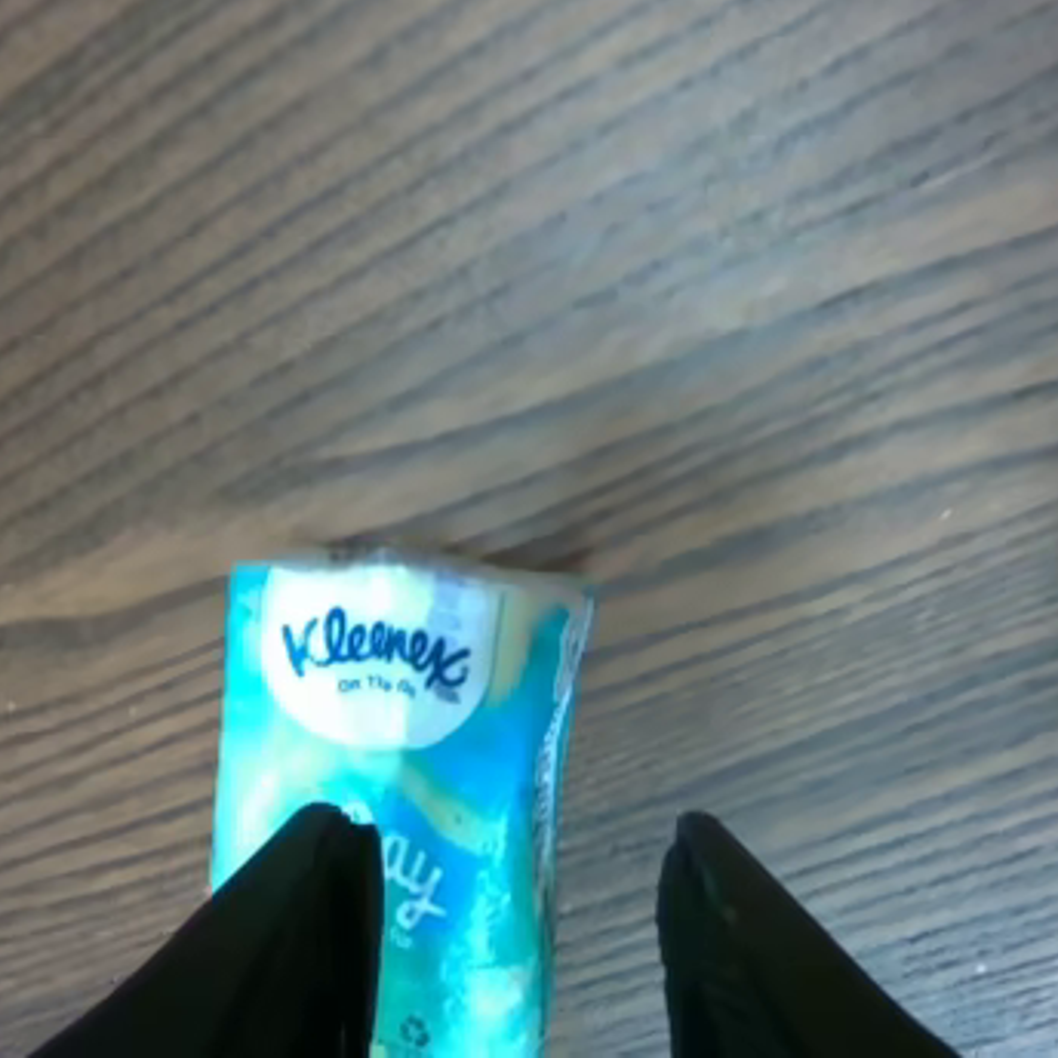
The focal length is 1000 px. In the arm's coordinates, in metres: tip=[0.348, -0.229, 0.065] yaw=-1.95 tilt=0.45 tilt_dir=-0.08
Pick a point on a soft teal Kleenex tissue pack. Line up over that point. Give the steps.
Soft teal Kleenex tissue pack: at (401, 653)
Going straight down, the gripper lands at: (547, 742)
Offset right in the image ≈ -0.019 m
Offset up in the image ≈ 0.013 m
Image right, in the arm's axes = (cos(yaw), sin(yaw)) = (cos(-1.95), sin(-1.95)) = (-0.370, -0.929)
Image up, in the arm's axes = (-sin(yaw), cos(yaw)) = (0.929, -0.370)
Move = offset right · image right + offset up · image up = -0.019 · (-0.370, -0.929) + 0.013 · (0.929, -0.370) = (0.019, 0.013) m
Target = tip + move = (0.348, -0.229) + (0.019, 0.013) = (0.367, -0.216) m
Distance to move = √(0.019² + 0.013²) = 0.023 m
Lined up already (within 0.02 m)? 0.023 ≥ 0.02, so no
